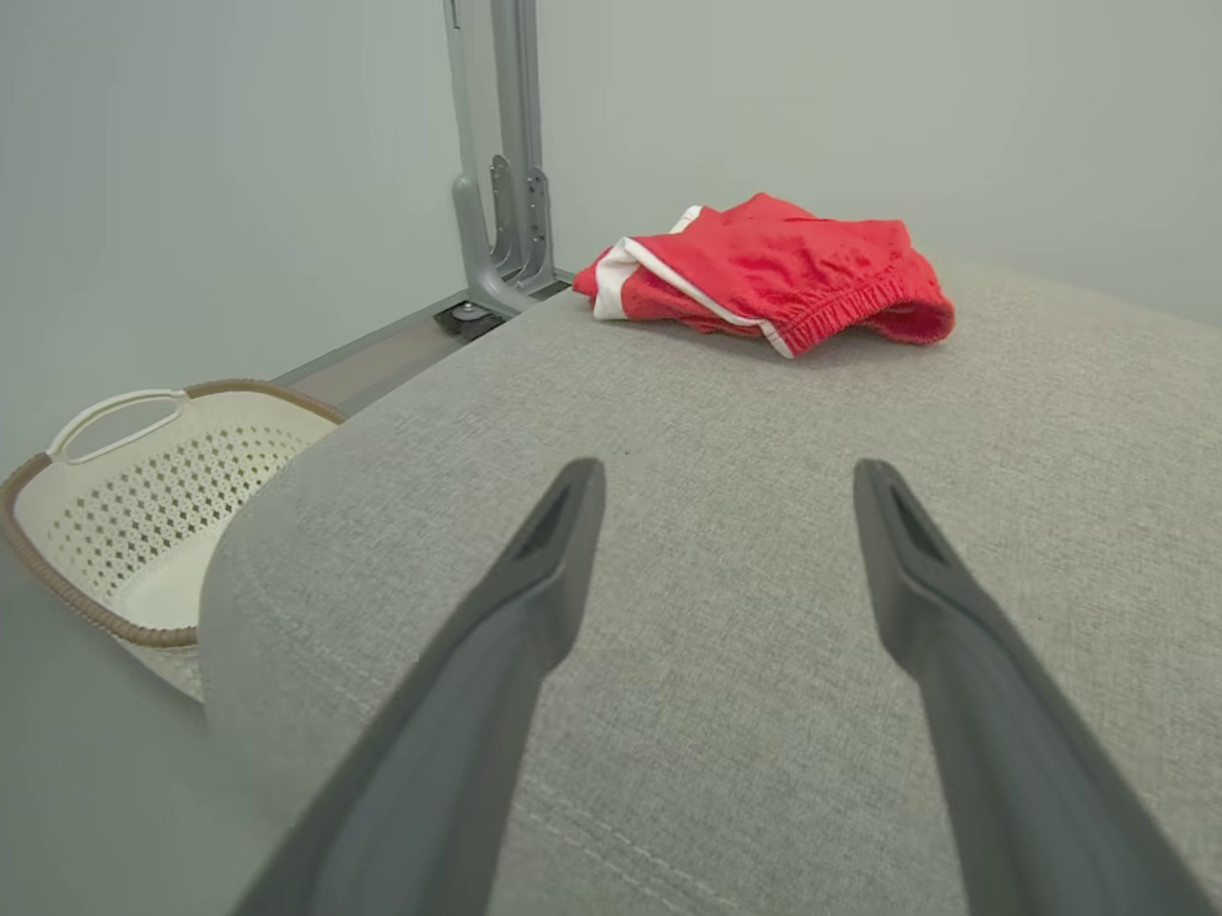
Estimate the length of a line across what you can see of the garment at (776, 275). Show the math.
Physical span ~ 18.6 cm
Edge pixels: (616, 242), (954, 312)
Span in the image = sqrt((954 - 616)**2 + (312 - 242)**2) = 345 px
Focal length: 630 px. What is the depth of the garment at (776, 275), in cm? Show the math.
Distance from the camera = focal length * physical span / span in the image = 630 * 18.6 / 345 = 34.0 cm
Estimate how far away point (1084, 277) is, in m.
0.74
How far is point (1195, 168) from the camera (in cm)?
63.9
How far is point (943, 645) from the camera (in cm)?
7.2
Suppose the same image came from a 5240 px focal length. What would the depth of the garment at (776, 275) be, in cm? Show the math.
Distance from the camera = focal length * physical span / span in the image = 5240 * 18.6 / 345 = 282.5 cm
